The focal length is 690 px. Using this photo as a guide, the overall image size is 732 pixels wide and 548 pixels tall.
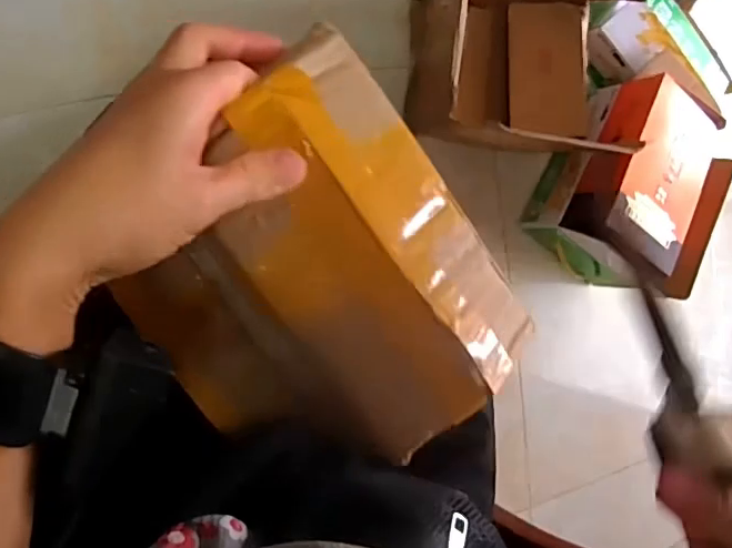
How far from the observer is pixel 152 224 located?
23.0 centimetres

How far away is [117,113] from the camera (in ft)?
0.79

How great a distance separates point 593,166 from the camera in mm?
1020

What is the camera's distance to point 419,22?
3.433ft

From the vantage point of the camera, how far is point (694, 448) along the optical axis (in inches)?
9.32

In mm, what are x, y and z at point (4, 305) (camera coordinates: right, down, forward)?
(-122, 8, 208)

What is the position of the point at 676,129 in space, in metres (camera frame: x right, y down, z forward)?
(0.495, -0.241, 1.005)

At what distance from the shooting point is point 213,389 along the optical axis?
42.1 cm

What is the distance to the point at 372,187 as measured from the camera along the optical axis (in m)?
0.30

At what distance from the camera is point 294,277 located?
29.6cm

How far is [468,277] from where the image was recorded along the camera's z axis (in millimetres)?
323
